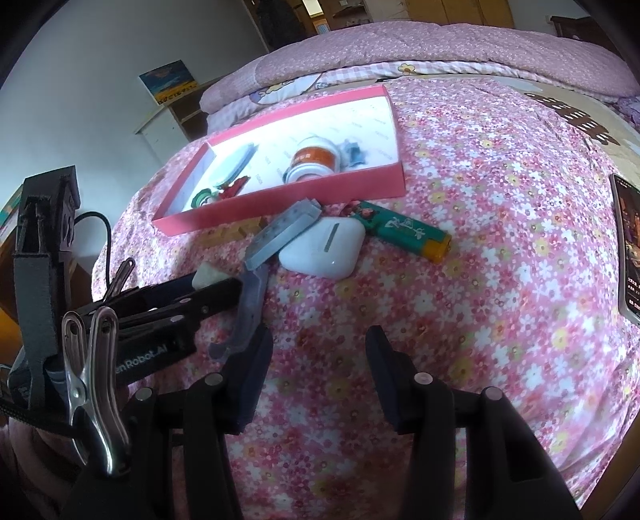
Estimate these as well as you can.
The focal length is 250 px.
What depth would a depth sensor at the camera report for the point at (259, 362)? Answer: 9.5 centimetres or so.
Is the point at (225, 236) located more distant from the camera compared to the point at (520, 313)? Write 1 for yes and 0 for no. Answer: 1
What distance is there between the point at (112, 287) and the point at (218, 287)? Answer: They're about 11.0 centimetres apart.
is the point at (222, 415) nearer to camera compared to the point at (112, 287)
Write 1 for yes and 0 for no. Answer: 1
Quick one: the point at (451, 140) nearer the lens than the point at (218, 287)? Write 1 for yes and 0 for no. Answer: 0
